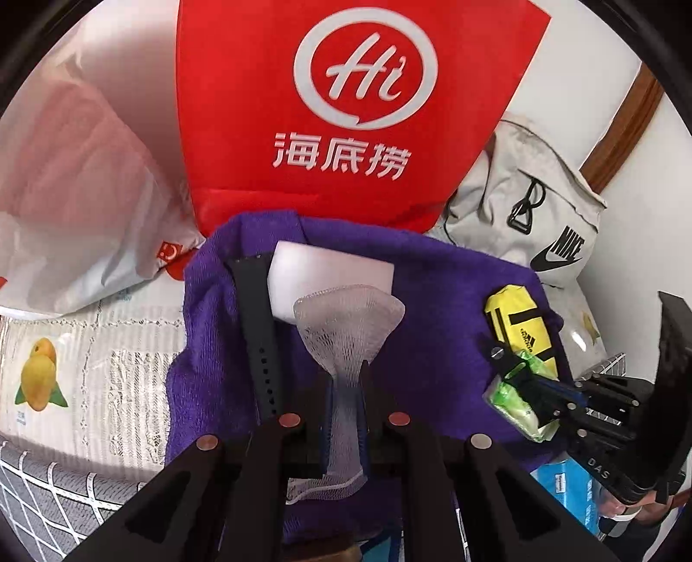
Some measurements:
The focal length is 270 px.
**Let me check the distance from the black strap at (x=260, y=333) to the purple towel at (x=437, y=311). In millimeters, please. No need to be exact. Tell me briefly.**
About 152 mm apart.

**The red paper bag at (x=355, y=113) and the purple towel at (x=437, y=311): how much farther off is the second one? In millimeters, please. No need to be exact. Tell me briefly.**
Something like 91 mm.

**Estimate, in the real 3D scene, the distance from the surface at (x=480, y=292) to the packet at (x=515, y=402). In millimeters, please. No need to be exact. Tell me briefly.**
Around 119 mm, point to point.

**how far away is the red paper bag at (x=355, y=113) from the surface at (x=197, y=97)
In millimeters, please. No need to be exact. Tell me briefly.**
I get 98 mm.

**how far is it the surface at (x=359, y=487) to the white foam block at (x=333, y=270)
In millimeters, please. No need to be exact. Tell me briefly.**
Approximately 129 mm.

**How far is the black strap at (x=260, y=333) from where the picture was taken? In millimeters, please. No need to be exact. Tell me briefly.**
156 mm from the camera.

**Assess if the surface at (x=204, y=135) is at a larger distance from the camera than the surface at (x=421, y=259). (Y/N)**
N

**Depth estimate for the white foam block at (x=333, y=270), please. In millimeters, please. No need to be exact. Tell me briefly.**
Roughly 166 mm.

